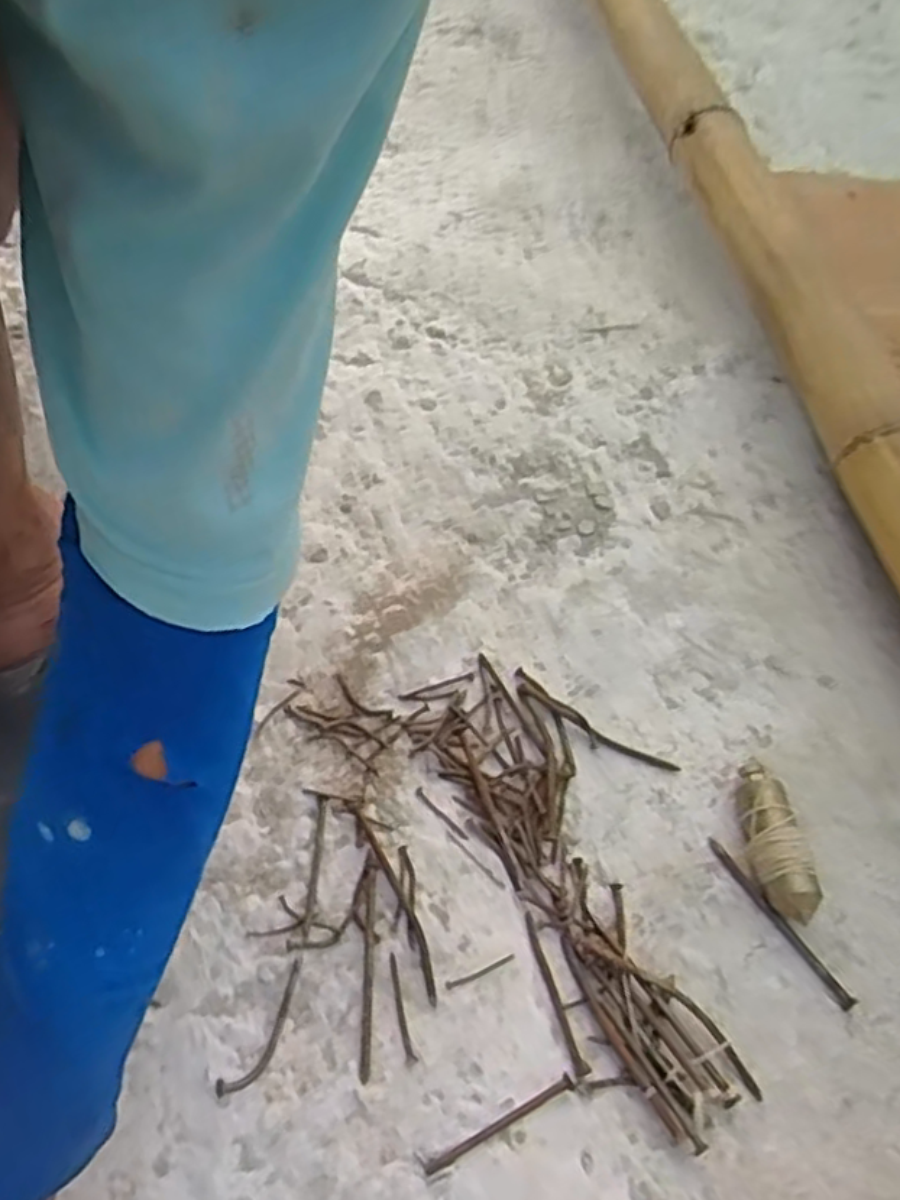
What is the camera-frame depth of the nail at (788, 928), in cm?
44.6
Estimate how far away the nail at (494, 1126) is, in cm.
38.4
